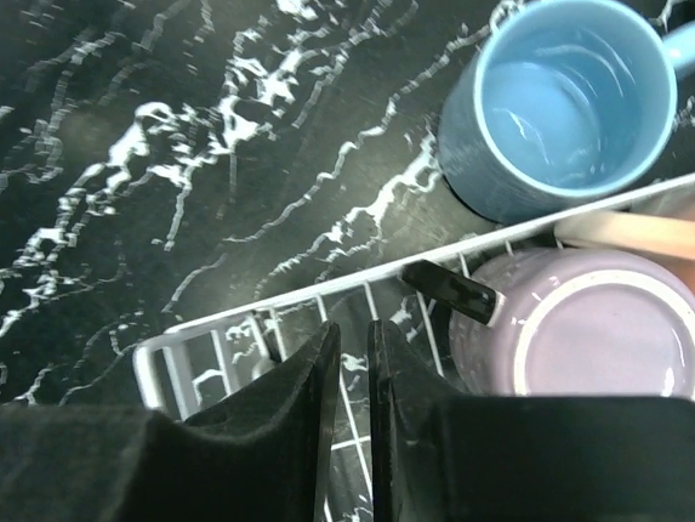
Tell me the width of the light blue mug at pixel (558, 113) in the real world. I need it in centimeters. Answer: 9.1 cm
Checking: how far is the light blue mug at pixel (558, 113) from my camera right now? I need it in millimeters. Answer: 287 mm
